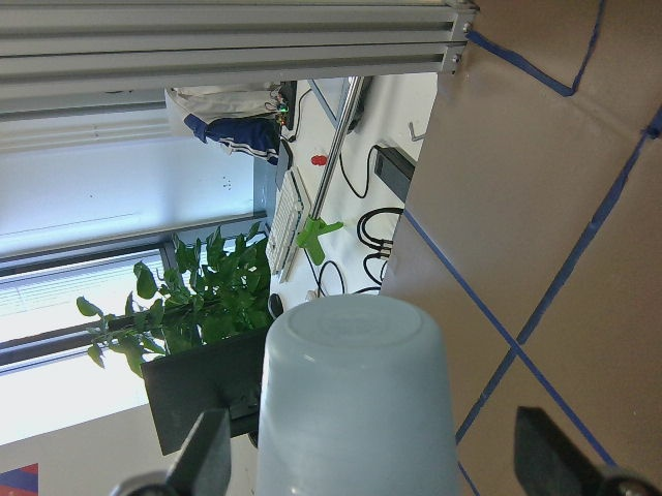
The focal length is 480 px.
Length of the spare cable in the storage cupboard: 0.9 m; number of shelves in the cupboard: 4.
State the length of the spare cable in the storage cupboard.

The spare cable is 0.9 m long.

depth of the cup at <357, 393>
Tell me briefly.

Estimated at 13.6 centimeters.

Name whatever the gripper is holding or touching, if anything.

Possibly a pale, upside-down cup

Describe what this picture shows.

A sideways view from a gripper shows a pale, cup-like object between dark fingertips, with a brown surface marked with blue tape on one side and a desk, a monitor, a leafy plant and bright windows on the other.

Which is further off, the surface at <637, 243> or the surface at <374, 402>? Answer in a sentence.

It's the surface at <637, 243>.

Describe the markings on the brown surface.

Strips of blue tape run across it, and two of them cross in an X.

